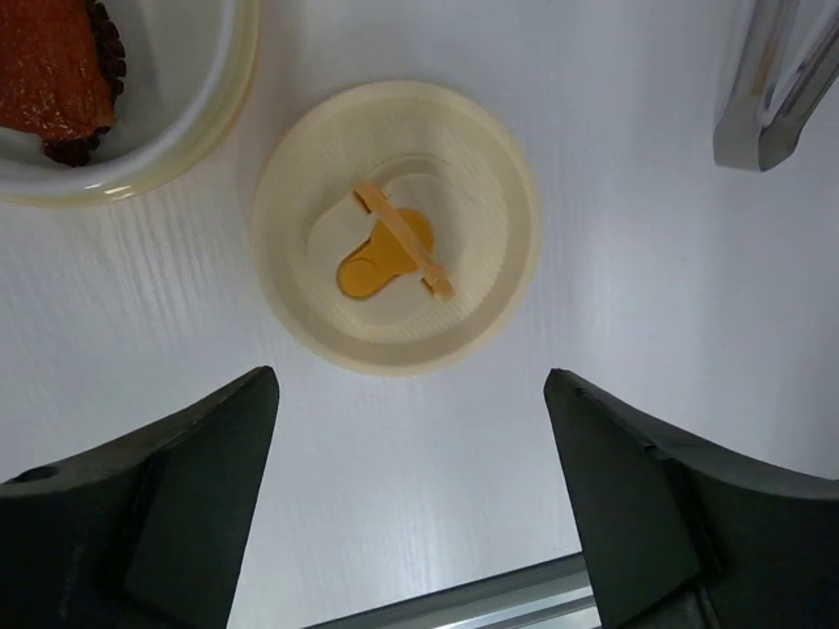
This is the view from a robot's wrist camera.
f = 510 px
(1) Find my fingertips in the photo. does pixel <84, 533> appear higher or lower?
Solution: Lower
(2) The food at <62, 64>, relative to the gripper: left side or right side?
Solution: Left
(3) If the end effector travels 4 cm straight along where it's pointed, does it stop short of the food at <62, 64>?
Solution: Yes
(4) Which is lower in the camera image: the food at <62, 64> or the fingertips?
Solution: The fingertips
